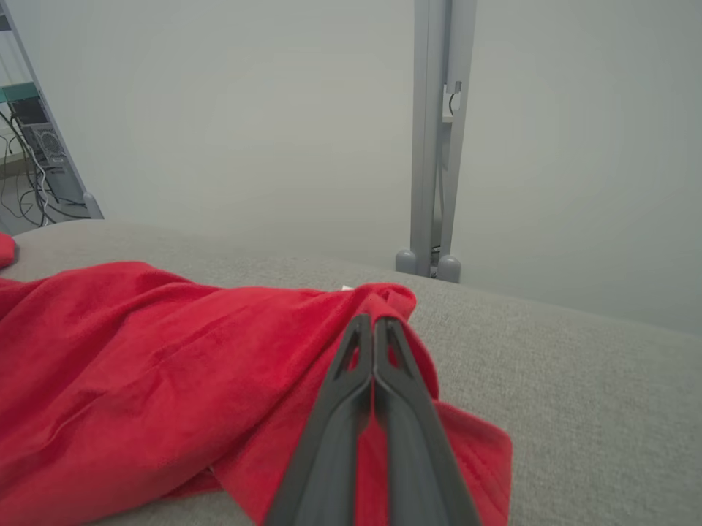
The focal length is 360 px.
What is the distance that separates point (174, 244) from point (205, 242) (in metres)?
0.04

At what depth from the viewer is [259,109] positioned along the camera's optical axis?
658 mm

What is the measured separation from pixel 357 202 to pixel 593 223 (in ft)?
1.20

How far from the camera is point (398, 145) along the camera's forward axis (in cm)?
56.4

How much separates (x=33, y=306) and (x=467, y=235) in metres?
0.54

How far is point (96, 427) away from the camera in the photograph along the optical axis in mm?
153

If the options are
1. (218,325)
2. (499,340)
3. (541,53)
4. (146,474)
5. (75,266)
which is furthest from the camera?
(541,53)

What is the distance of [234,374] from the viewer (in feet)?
0.49

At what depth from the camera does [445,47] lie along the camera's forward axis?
48.6cm

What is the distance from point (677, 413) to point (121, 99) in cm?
103.3

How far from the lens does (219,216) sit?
2.780 ft

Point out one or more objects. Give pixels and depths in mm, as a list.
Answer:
- garment [156, 365]: 164 mm

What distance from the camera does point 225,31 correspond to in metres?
0.62

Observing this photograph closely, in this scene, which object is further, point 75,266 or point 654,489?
point 75,266

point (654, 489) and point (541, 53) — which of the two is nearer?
point (654, 489)

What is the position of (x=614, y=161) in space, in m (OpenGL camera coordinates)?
(0.328, 0.127, -0.438)

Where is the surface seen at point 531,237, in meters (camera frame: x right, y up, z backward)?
(0.272, 0.040, -0.532)

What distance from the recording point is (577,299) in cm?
53.6
